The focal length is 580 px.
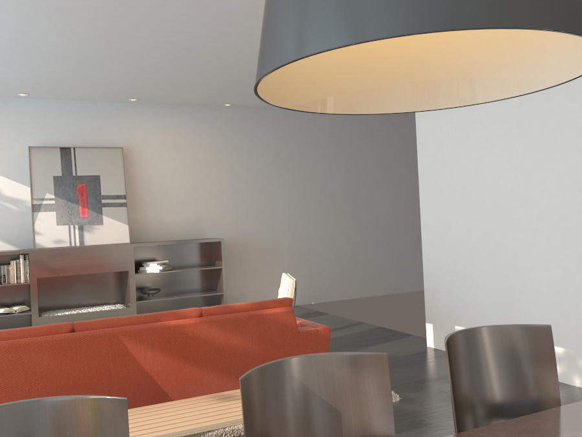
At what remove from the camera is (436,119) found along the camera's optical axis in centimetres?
573

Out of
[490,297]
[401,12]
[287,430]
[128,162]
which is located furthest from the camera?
[128,162]

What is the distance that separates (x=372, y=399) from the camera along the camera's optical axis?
1734mm

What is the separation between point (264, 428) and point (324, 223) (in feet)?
26.1

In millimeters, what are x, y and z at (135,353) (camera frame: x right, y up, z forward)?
(-910, -792, 3364)

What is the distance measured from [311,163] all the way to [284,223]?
109 cm

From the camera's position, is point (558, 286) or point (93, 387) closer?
point (93, 387)

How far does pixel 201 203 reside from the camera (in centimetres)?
857

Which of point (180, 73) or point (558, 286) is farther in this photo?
point (180, 73)

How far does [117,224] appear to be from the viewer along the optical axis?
7.71m

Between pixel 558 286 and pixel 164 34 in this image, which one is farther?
pixel 164 34

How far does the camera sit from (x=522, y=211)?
15.9 ft

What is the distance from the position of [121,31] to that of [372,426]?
14.7ft

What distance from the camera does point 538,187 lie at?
4.68m

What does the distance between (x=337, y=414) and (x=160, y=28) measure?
429cm

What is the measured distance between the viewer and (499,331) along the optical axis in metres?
2.07

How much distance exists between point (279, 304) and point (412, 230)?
685 centimetres

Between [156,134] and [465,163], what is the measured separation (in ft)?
15.3

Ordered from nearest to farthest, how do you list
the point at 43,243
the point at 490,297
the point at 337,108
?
the point at 337,108
the point at 490,297
the point at 43,243

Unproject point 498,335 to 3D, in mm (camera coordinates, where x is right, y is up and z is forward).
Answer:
(739, -416, 2067)

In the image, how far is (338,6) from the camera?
77cm

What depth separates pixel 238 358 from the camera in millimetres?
3675

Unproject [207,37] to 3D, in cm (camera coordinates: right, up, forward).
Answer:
(-79, 172, 544)
